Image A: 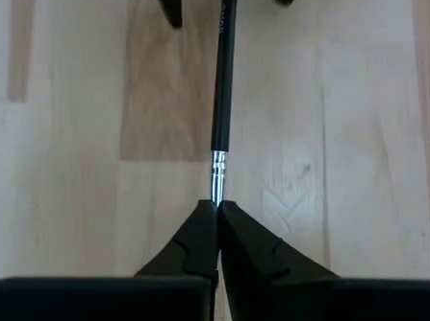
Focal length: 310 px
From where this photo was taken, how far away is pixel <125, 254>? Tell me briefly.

The range from the camera to pixel <125, 254> is 12.5 cm.

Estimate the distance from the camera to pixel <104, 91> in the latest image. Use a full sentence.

Relative to the camera, pixel <104, 91> in the latest image sits at a depth of 13.4 cm.

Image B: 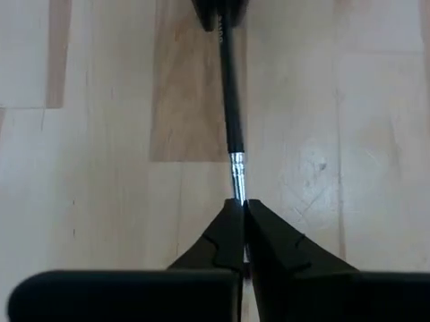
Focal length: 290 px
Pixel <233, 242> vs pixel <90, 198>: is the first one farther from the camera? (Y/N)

N.

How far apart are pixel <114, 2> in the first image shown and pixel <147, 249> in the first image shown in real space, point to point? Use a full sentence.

Measured point to point, pixel <114, 2> in the first image shown and pixel <147, 249> in the first image shown are 11.2 cm apart.

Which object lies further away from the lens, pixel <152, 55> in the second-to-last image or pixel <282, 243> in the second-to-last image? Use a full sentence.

Checking pixel <152, 55> in the second-to-last image against pixel <282, 243> in the second-to-last image, the farther from the camera turns out to be pixel <152, 55> in the second-to-last image.

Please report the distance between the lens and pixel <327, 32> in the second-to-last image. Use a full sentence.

The depth of pixel <327, 32> in the second-to-last image is 14.6 cm.

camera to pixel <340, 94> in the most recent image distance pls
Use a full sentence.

The image puts pixel <340, 94> in the most recent image at a depth of 13.8 cm.

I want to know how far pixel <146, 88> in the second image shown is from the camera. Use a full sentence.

Along the camera's viewing axis, pixel <146, 88> in the second image shown is 14.1 cm out.

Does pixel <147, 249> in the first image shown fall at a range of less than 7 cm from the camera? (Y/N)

N.

